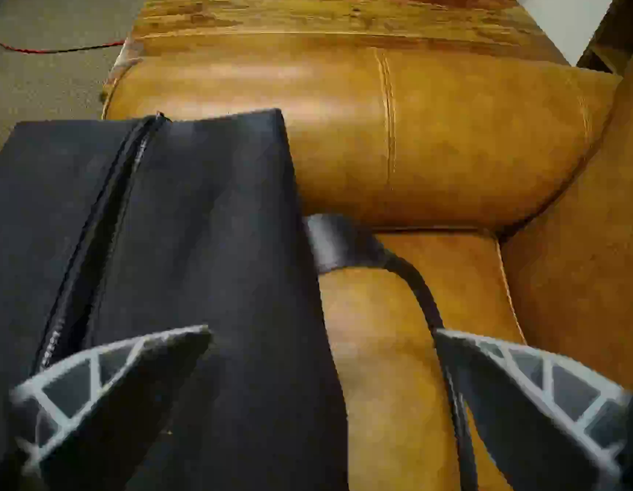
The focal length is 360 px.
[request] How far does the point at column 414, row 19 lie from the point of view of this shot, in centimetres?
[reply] 90.1 cm
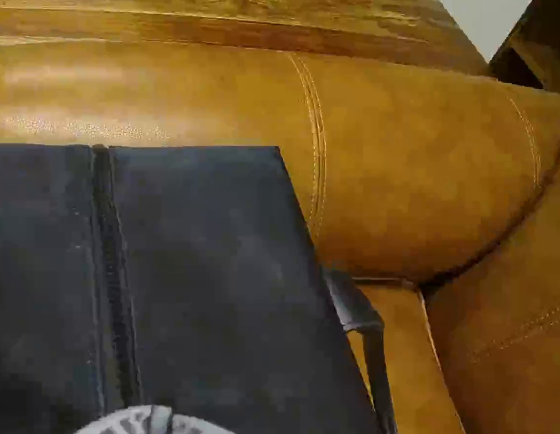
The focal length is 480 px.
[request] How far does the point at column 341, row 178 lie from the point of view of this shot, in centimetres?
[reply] 49.4 cm
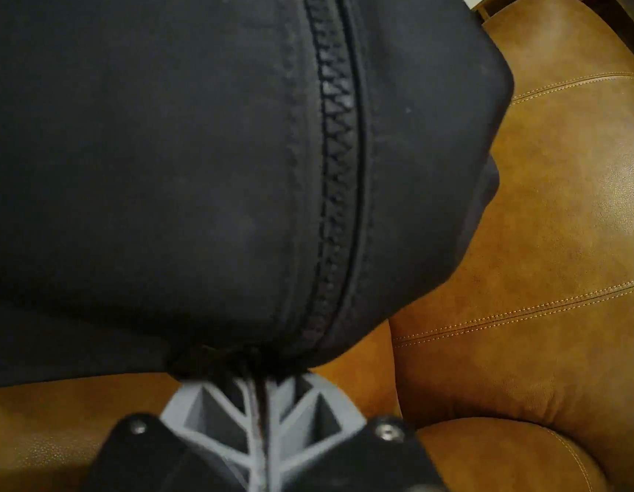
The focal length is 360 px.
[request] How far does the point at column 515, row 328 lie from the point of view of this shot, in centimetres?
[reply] 43.4 cm
